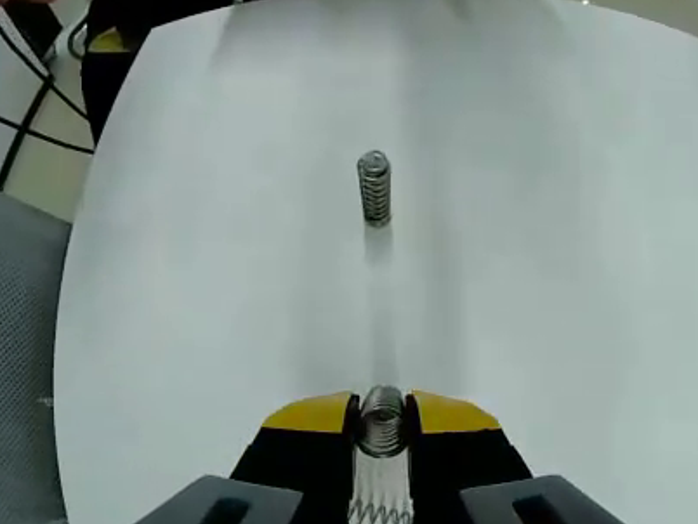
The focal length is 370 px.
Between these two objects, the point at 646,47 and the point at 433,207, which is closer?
the point at 433,207

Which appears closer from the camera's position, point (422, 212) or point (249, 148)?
point (422, 212)

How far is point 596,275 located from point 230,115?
280 millimetres

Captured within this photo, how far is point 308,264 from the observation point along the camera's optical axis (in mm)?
209

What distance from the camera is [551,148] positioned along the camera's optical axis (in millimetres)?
222

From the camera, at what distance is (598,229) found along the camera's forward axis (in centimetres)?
20.0

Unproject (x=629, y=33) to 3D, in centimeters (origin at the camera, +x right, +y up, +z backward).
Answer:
(32.1, 26.0, -26.8)

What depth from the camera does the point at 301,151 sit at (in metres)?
0.236

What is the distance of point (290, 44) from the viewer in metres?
0.277

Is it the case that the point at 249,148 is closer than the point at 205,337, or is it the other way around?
the point at 205,337

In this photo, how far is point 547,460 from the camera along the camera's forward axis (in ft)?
0.523

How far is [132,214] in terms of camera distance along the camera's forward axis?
0.764 ft

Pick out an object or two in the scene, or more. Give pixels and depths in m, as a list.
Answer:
- small steel coil spring (381, 424): 0.105 m

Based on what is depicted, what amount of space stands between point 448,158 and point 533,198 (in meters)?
0.061

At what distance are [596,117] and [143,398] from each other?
0.383m

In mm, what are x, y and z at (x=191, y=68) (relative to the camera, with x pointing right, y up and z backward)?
(-147, 173, -280)

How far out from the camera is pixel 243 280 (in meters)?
0.209

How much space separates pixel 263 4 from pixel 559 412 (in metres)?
0.433
